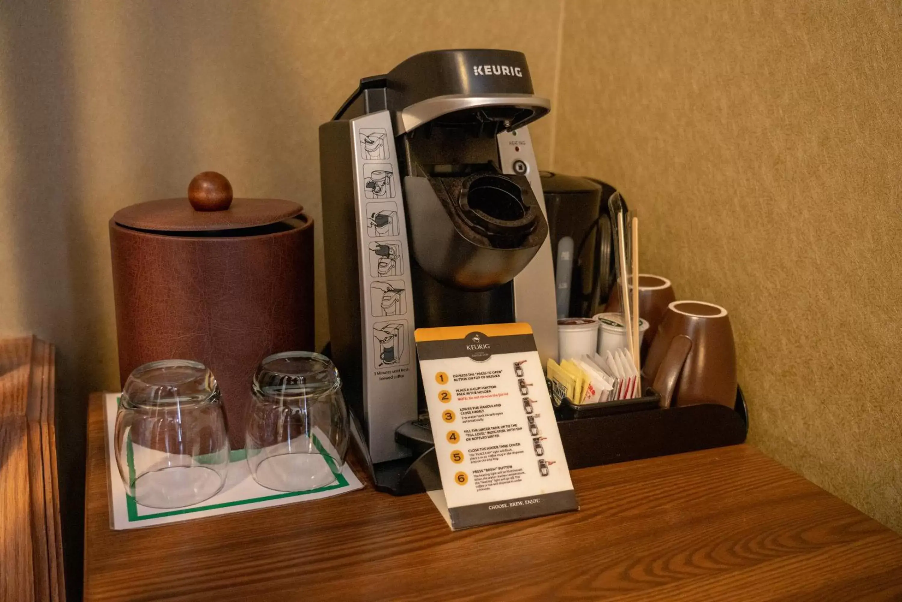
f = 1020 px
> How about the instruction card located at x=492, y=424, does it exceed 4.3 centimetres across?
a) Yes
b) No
a)
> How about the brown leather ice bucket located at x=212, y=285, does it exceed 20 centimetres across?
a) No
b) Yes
a)
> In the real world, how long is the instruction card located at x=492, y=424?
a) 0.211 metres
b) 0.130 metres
b)
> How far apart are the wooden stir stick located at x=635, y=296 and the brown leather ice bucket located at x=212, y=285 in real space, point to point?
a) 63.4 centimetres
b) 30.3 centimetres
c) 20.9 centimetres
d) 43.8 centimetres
b)
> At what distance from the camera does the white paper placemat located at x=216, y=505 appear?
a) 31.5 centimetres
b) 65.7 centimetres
b)
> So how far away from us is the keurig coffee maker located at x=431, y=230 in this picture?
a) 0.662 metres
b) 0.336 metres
a)
